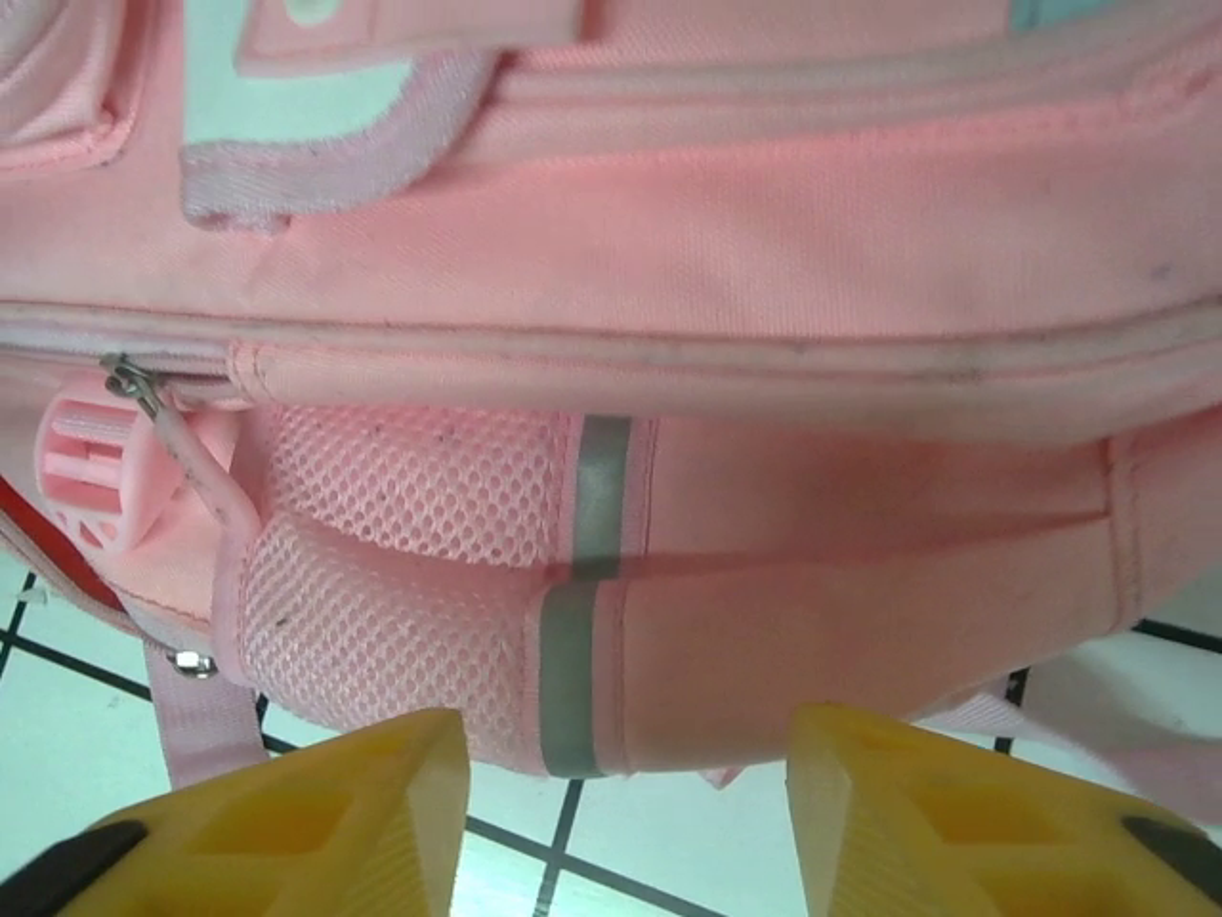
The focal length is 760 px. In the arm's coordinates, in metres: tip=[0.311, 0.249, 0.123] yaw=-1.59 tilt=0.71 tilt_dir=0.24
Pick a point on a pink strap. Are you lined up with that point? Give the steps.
Pink strap: at (205, 715)
Spot straight below the gripper: (667, 717)
Error right in the image ≈ -0.153 m
Error up in the image ≈ -0.009 m
Image right, in the arm's axes = (cos(yaw), sin(yaw)) = (cos(-1.59), sin(-1.59)) = (-0.019, -1.000)
Image up, in the arm's axes = (-sin(yaw), cos(yaw)) = (1.000, -0.019)
Move = error right × image right + error up × image up = -0.153 × (-0.019, -1.000) + (-0.009) × (1.000, -0.019) = (-0.006, 0.153) m
Target = tip + move = (0.311, 0.249) + (-0.006, 0.153) = (0.305, 0.402) m
Distance to move = √((-0.006)² + 0.153²) = 0.153 m
Lined up (within 0.02 m)? 0.153 ≥ 0.02, so no
